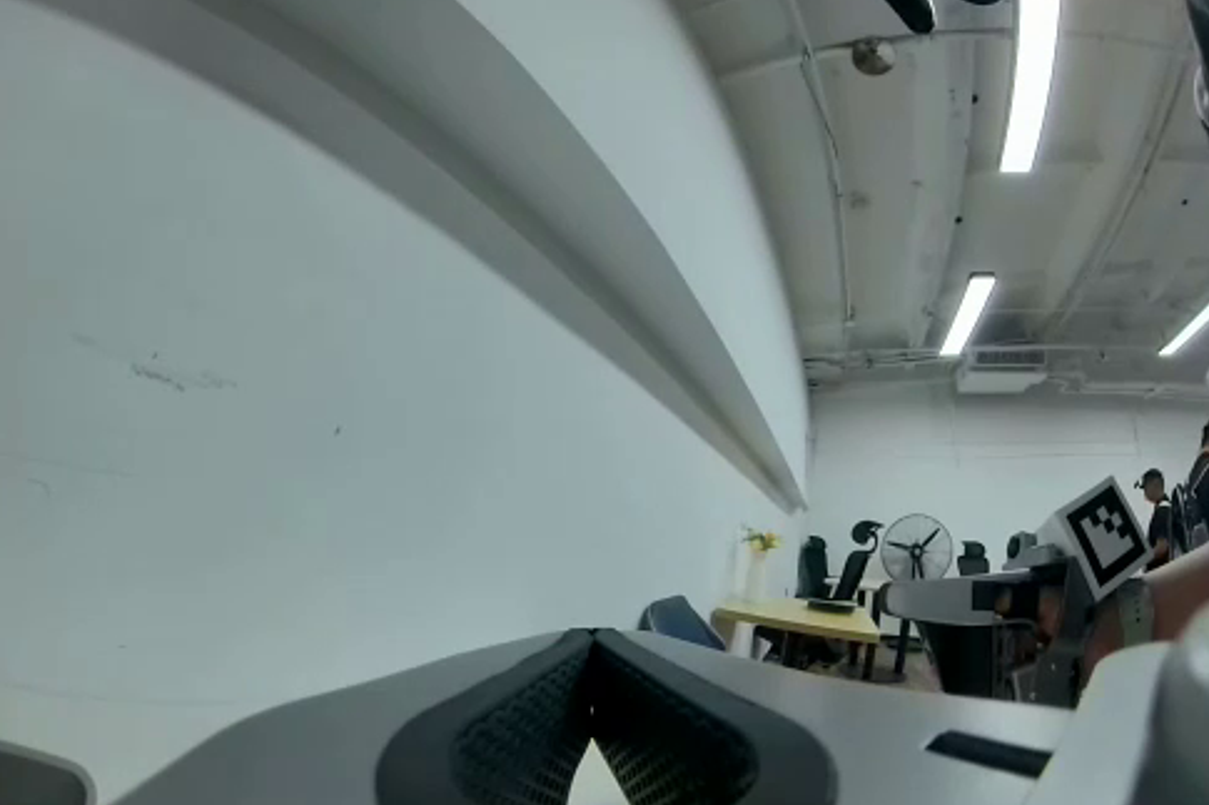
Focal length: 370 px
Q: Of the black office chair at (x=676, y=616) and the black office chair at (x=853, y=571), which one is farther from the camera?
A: The black office chair at (x=853, y=571)
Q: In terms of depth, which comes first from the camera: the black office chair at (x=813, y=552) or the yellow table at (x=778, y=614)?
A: The yellow table
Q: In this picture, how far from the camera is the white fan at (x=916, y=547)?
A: Around 3389 mm
